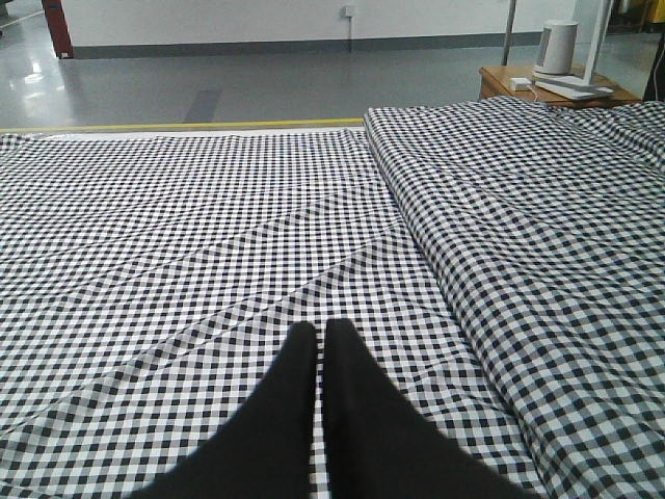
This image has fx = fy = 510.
Seen from the camera, of the point at x=289, y=83 and the bed near x=209, y=239 the further one is the point at x=289, y=83.
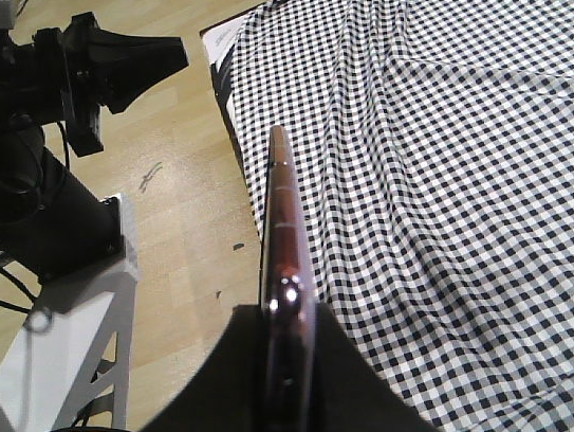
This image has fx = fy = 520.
Seen from the camera, of the phone near x=281, y=219 and the point at x=315, y=76 the further one is the point at x=315, y=76.
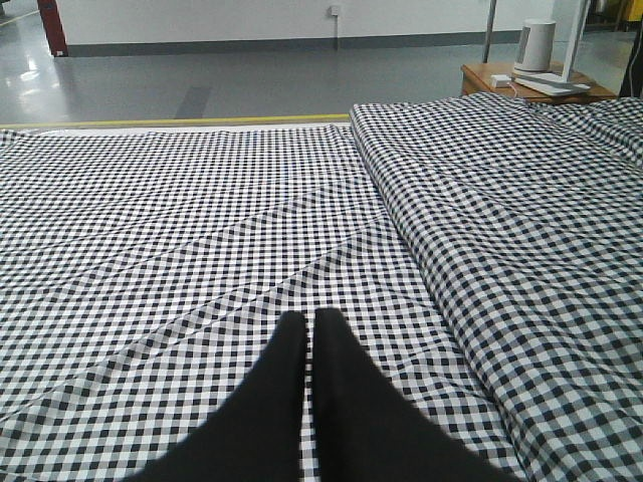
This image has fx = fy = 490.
Seen from the camera, of the point at x=238, y=252 and the bed near x=202, y=201 the further one is the bed near x=202, y=201.
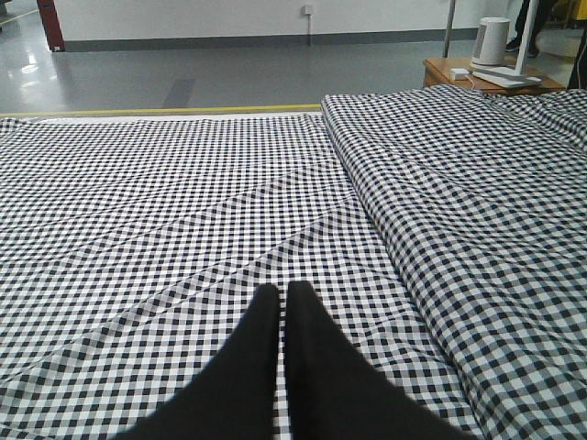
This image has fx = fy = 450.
Seen from the camera, of the bed near x=138, y=202 and the point at x=515, y=261 the further one is the bed near x=138, y=202.
